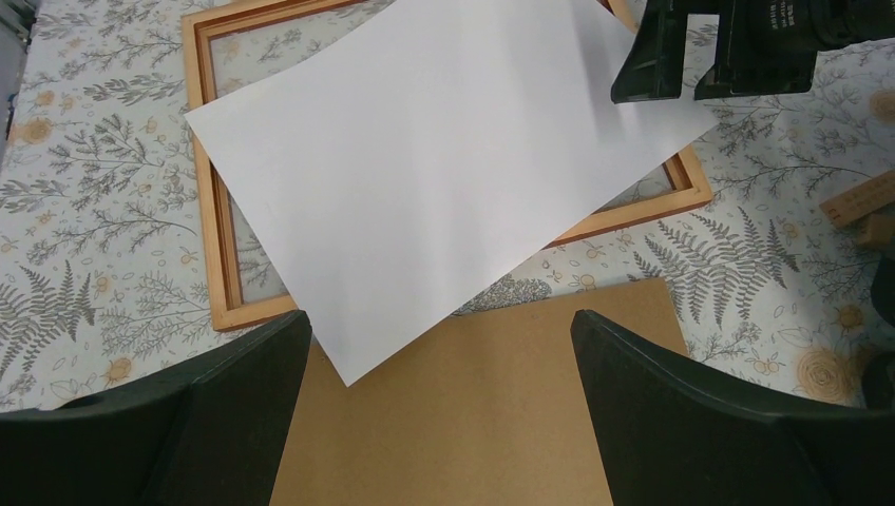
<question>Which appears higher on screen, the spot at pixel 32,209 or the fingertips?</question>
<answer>The spot at pixel 32,209.</answer>
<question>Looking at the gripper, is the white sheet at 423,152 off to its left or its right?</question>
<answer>Left.</answer>
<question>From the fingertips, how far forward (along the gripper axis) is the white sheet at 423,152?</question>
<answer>0.268 m.</answer>
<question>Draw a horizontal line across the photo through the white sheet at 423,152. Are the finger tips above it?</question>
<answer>No.</answer>
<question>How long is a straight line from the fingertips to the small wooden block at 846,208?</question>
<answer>0.411 m.</answer>
